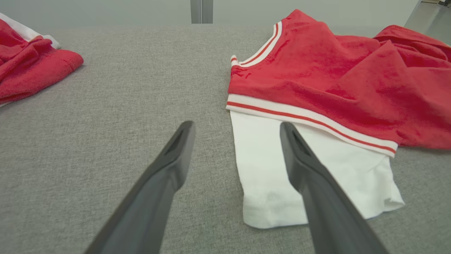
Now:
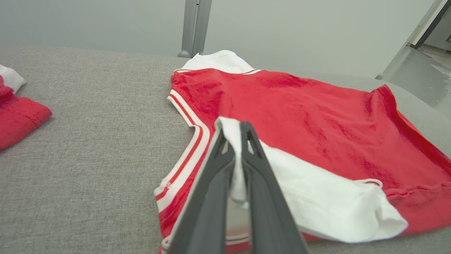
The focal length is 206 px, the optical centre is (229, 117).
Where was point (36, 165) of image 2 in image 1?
[76, 93]
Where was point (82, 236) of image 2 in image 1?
[114, 131]
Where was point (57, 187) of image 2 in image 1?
[93, 104]
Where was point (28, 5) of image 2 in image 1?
[52, 4]
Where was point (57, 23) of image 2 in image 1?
[79, 17]
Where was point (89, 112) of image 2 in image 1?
[112, 60]
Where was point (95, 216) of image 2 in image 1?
[123, 119]
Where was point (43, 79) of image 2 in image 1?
[74, 43]
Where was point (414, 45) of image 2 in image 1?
[443, 1]
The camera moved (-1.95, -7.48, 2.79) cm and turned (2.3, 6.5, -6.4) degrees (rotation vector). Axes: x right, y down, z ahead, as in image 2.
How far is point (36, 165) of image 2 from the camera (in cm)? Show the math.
Same point in image 1: (76, 93)
Lens distortion: too large to triangulate
Depth ≈ 16.2 cm
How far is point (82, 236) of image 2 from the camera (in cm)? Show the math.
Same point in image 1: (114, 131)
Lens distortion: too large to triangulate
Depth ≈ 13.6 cm
